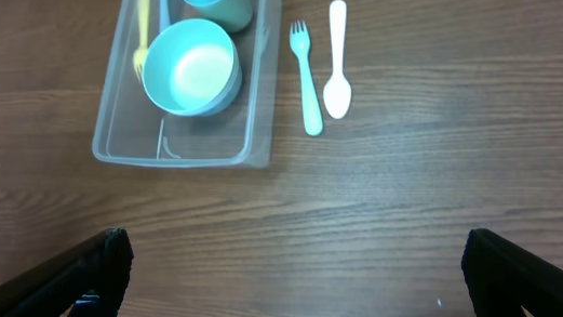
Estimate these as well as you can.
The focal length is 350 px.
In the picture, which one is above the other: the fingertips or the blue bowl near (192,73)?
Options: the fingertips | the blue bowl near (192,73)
the blue bowl near (192,73)

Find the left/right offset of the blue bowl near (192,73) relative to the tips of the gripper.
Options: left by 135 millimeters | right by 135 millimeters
left by 135 millimeters

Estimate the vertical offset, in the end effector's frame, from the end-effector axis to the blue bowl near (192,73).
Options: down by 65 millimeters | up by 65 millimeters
down by 65 millimeters

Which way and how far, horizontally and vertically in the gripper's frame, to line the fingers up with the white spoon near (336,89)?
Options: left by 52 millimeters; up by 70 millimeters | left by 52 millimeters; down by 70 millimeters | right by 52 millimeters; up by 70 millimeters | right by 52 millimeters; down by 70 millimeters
right by 52 millimeters; down by 70 millimeters

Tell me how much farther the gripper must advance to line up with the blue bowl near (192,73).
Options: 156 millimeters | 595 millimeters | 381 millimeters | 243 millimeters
381 millimeters

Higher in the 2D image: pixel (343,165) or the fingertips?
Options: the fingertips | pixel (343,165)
pixel (343,165)

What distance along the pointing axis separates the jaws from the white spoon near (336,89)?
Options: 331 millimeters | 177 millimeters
331 millimeters

